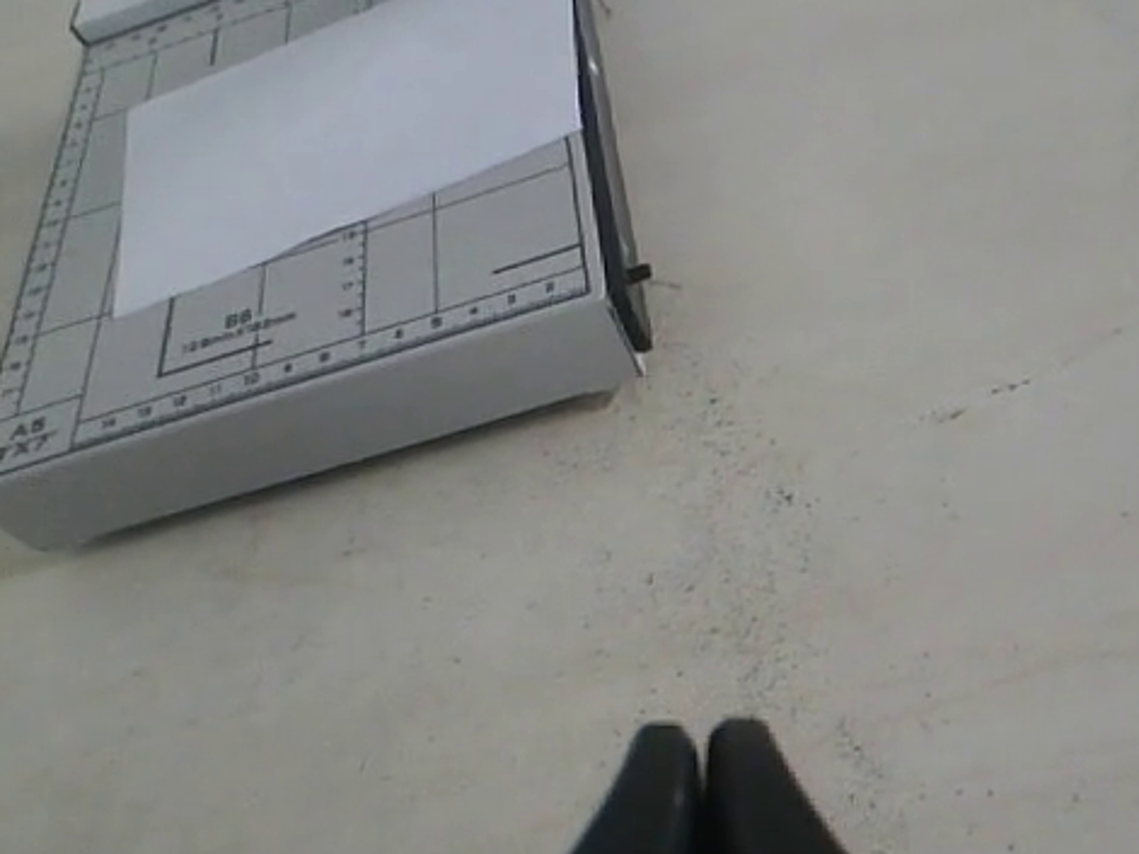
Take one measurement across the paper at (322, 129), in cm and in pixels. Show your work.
Actual span ≈ 14.6 cm
Edge pixels: (125, 213), (573, 24)
Apparent span = √((573 − 125)² + (213 − 24)²) = 486 px
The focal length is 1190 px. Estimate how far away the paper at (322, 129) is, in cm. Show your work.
Distance = focal length × actual span ÷ apparent span = 1190 × 14.6 ÷ 486 = 35.7 cm
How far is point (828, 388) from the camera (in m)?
0.298
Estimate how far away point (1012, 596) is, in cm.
25.3
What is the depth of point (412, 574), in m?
0.302
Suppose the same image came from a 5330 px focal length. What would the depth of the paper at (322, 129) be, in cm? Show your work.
Distance = focal length × actual span ÷ apparent span = 5330 × 14.6 ÷ 486 = 160.1 cm
